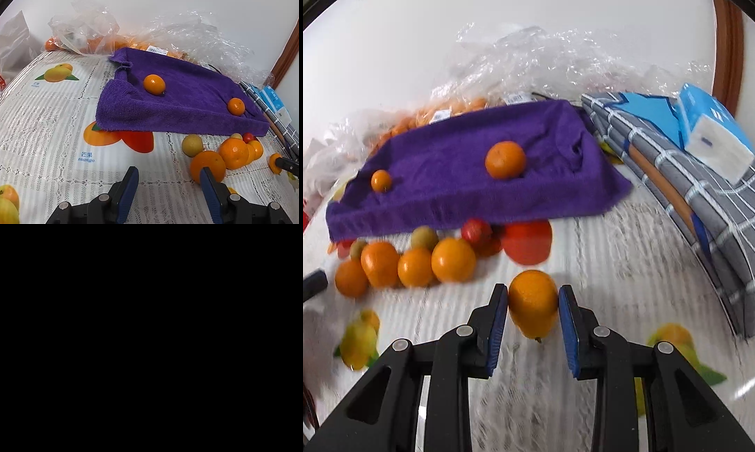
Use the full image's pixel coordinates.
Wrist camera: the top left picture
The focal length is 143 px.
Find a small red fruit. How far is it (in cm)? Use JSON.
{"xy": [248, 137], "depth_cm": 23.0}
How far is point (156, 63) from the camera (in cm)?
30.2
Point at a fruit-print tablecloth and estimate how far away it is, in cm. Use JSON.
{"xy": [55, 116], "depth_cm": 13.4}
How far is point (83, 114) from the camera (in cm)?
15.4
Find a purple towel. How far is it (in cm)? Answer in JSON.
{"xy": [178, 98], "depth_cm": 25.1}
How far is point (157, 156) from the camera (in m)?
0.16
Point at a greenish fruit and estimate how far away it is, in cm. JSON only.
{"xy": [192, 145], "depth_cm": 16.2}
